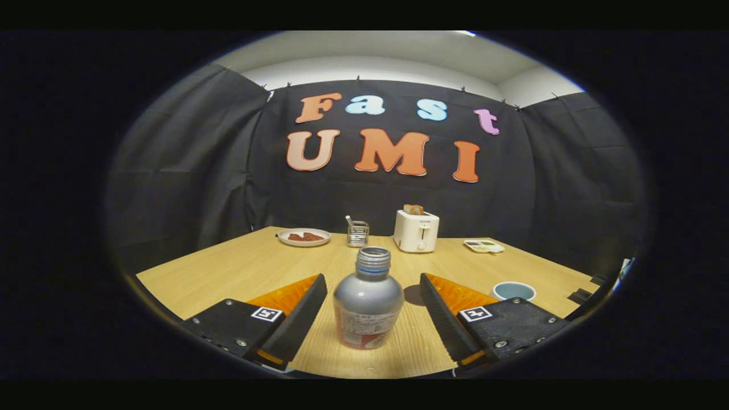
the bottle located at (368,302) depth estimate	6 inches
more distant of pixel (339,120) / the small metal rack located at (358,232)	Pixel (339,120)
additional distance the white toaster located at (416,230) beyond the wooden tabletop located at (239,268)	10 inches
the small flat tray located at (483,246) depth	27 inches
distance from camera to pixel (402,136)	36 inches
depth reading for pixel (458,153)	35 inches
